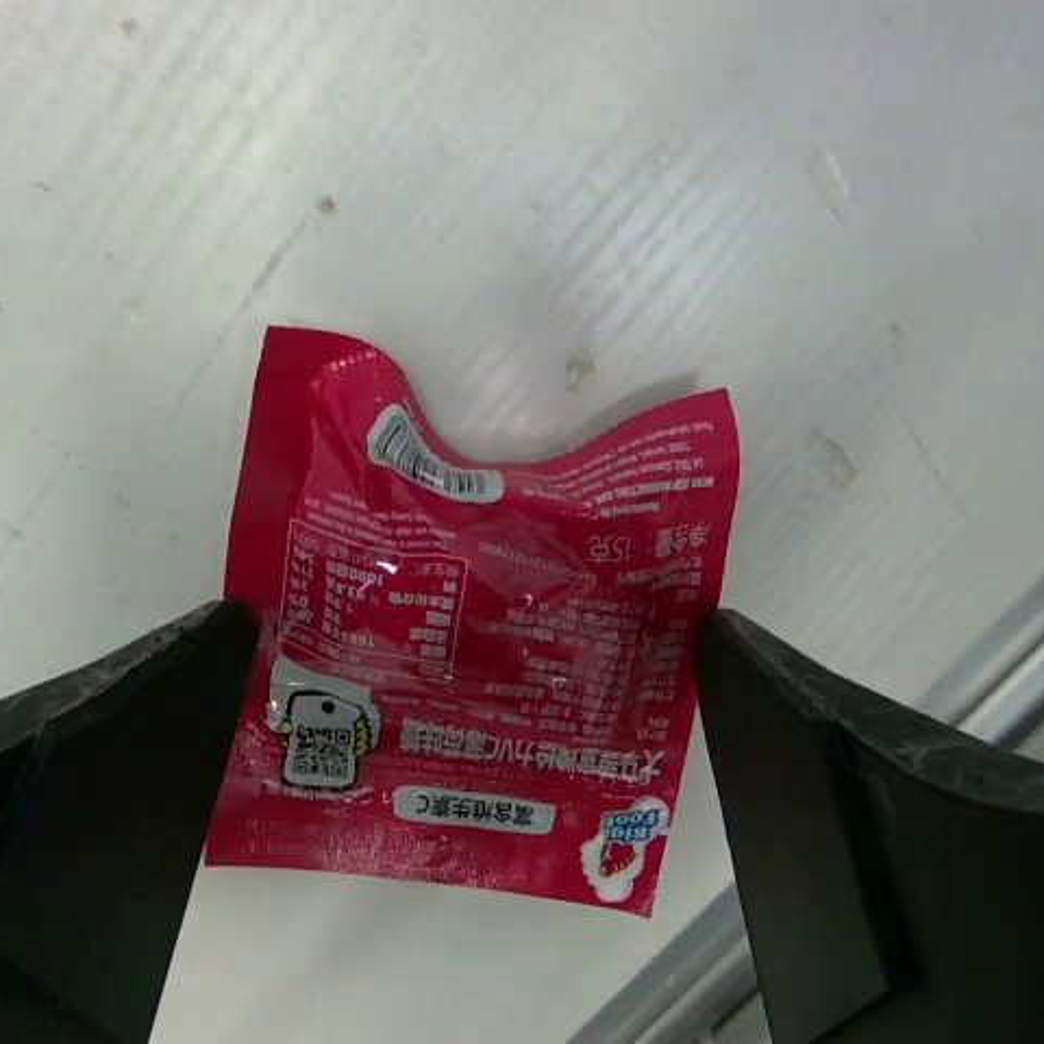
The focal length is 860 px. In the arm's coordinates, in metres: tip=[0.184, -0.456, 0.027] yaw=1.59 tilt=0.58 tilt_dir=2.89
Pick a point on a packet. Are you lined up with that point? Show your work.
Packet: at (473, 690)
Going straight down, the gripper lands at: (466, 626)
Offset right in the picture ≈ 0.000 m
Offset up in the picture ≈ -0.011 m
Picture right, in the arm's axes = (cos(yaw), sin(yaw)) = (cos(1.59), sin(1.59)) = (-0.019, 1.000)
Picture up, in the arm's axes = (-sin(yaw), cos(yaw)) = (-1.000, -0.019)
Move = offset right × picture right + offset up × picture up = 0.000 × (-0.019, 1.000) + (-0.011) × (-1.000, -0.019) = (0.011, 0.000) m
Target = tip + move = (0.184, -0.456) + (0.011, 0.000) = (0.195, -0.456) m
Distance to move = √(0.011² + 0.000²) = 0.011 m
Lined up (within 0.02 m)? 0.011 < 0.02, so yes
